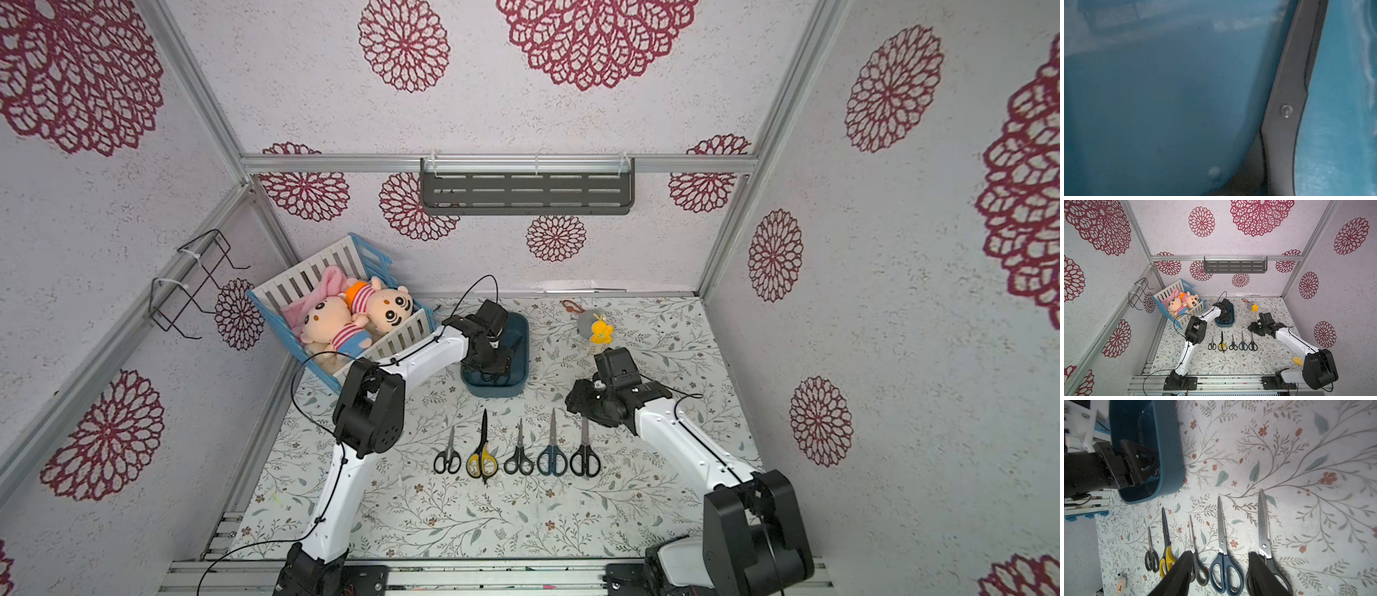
Distance of the scissors at pixel (1281, 132) relative to pixel (1166, 94)? Use centimeters.
Answer: 4.9 centimetres.
Camera distance of pixel (1295, 139)? Use centimeters.
Answer: 10.8 centimetres.
Pixel (1285, 122) — depth? Use centimeters.
Answer: 10.6 centimetres.
Work out how far pixel (1356, 152) is from the camera's viewpoint. Use centimeters.
Answer: 11.4 centimetres.
Checking: how far is pixel (1119, 172) from pixel (1267, 62)? Use centimeters.
Answer: 7.3 centimetres.
please estimate depth for the scissors at pixel (1281, 132)
Use centimeters.
Answer: 10.6 centimetres.
What's the camera depth reading for pixel (1166, 94)? Use centimeters.
Answer: 10.6 centimetres.
If I'm looking through this camera, how far away is pixel (1119, 172)? Use centimeters.
Answer: 10.6 centimetres.
